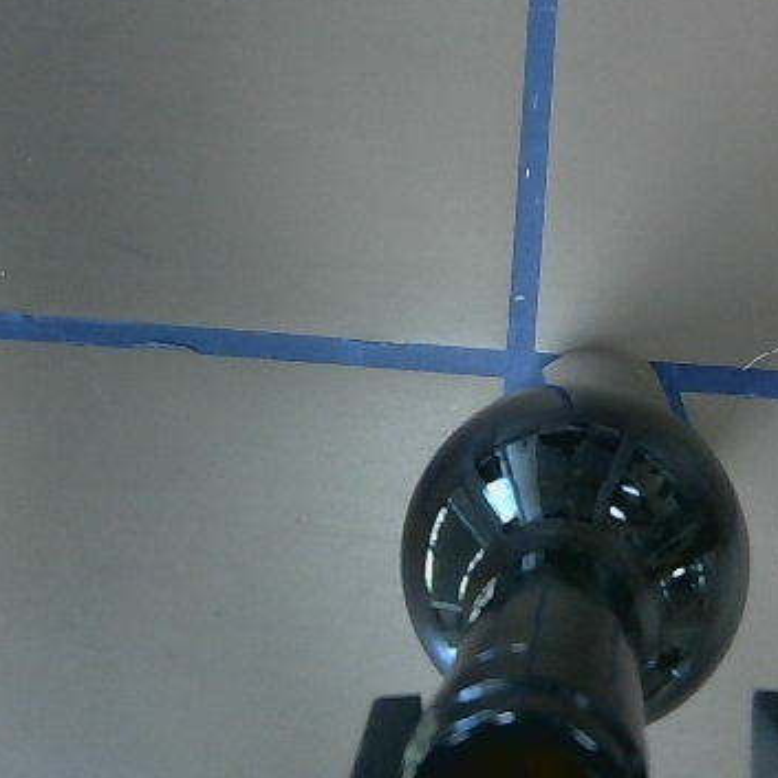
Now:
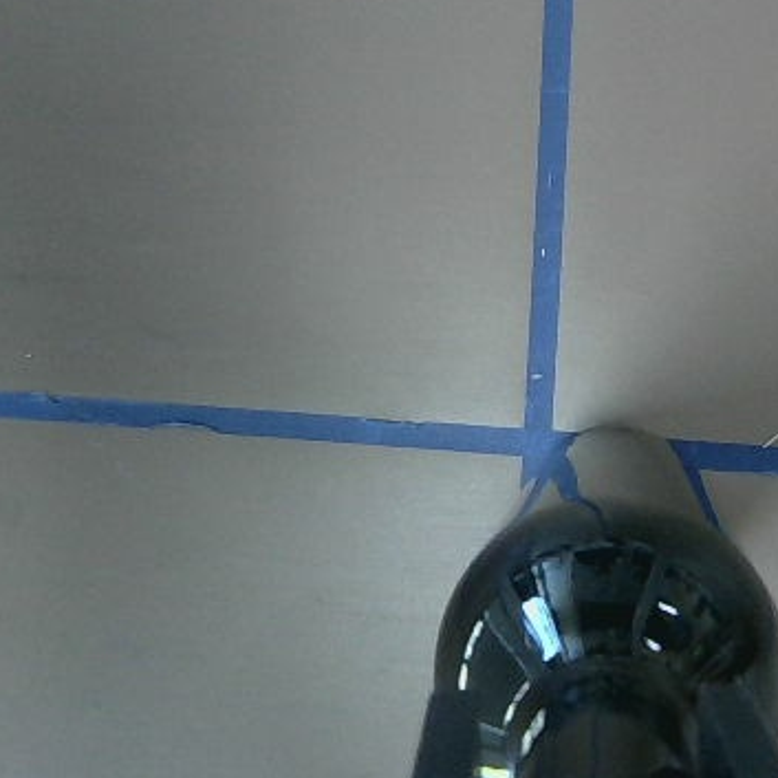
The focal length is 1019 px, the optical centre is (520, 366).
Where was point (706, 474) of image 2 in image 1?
[686, 397]
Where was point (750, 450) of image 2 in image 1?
[730, 372]
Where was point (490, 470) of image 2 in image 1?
[472, 391]
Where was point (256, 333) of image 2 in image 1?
[237, 253]
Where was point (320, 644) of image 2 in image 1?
[299, 565]
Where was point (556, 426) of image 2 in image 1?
[538, 348]
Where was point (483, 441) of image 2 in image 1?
[465, 363]
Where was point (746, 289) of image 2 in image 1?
[729, 212]
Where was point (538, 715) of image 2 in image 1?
moved
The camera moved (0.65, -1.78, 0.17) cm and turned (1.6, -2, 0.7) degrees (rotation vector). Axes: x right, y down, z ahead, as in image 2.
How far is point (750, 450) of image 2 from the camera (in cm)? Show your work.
Same point in image 1: (730, 372)
Lens distortion: small
With the camera's turn undone = (730, 372) rotated by (-1.6, 2, -0.7) degrees = (768, 398)
Shift in y = 398 − 450 = -52 px
Pixels from centre = 398 − 366 = 32 px
Depth = (focal length × move down − pixels from centre × move ahead) / shift = (1019 × (-1.78) − 32 × 0.17) / (-52) = (-1813.82 − 5.44) / (-52) = -1819.26 / (-52) = 35.0 cm
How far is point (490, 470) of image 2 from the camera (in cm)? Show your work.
Same point in image 1: (472, 391)
Lens distortion: small
With the camera's turn undone = (472, 391) rotated by (-1.6, 2, -0.7) degrees = (508, 420)
Shift in y = 420 − 470 = -50 px
Pixels from centre = 420 − 366 = 54 px
Depth = (focal length × move down − pixels from centre × move ahead) / shift = (1019 × (-1.78) − 54 × 0.17) / (-50) = (-1813.82 − 9.18) / (-50) = -1823 / (-50) = 36.5 cm
